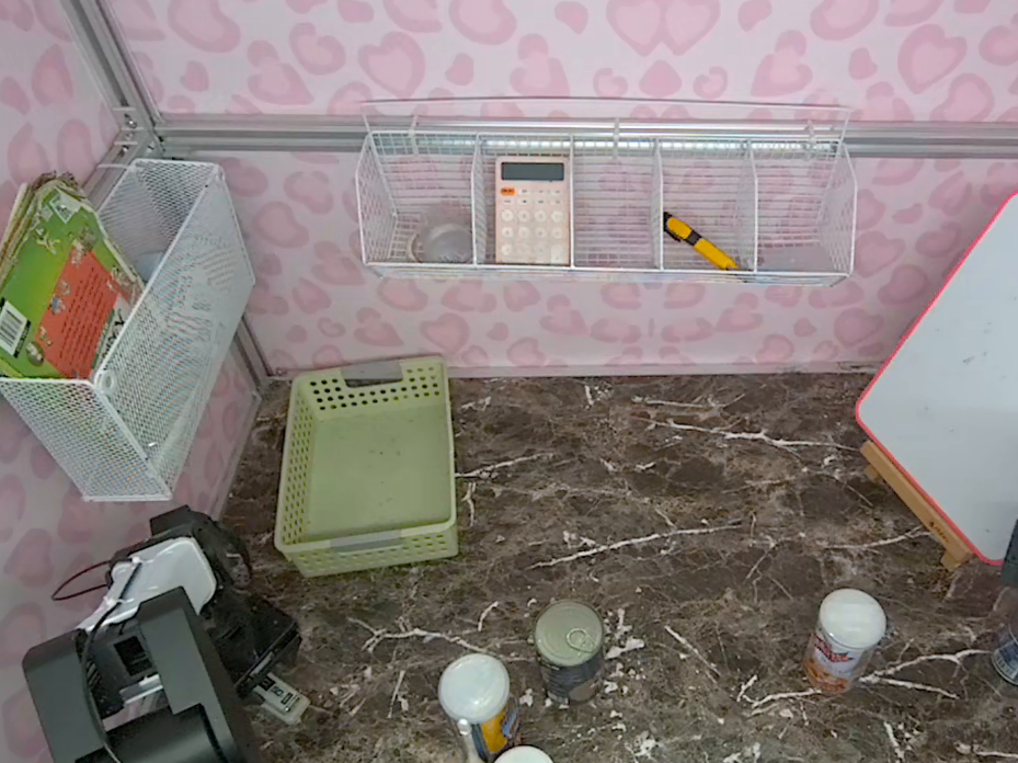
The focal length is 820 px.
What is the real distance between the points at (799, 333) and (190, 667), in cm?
95.6
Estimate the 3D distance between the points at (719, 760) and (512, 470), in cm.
46.4
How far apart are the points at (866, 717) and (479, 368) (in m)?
0.737
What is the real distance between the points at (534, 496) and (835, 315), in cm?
51.4
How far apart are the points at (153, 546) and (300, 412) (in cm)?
46.4
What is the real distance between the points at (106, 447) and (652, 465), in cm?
63.9
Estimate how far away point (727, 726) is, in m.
0.892
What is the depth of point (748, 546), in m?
1.038
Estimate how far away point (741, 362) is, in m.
1.265
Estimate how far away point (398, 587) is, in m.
1.006
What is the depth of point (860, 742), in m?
0.879
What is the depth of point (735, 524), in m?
1.061
